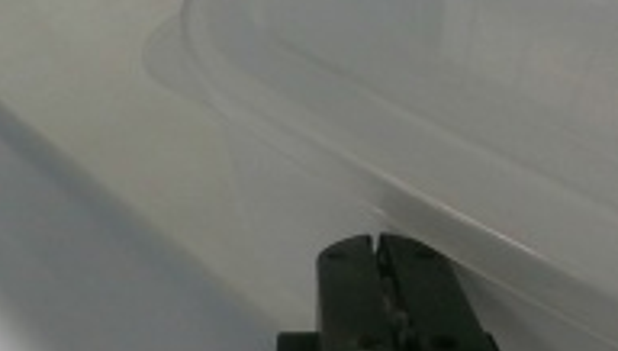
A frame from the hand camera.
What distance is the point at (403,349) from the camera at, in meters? 0.081 meters
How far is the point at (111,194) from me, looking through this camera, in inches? 7.4 inches
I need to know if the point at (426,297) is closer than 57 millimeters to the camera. No
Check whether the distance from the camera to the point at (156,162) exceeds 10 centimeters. Yes
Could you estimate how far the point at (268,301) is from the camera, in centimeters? 16.4 centimeters
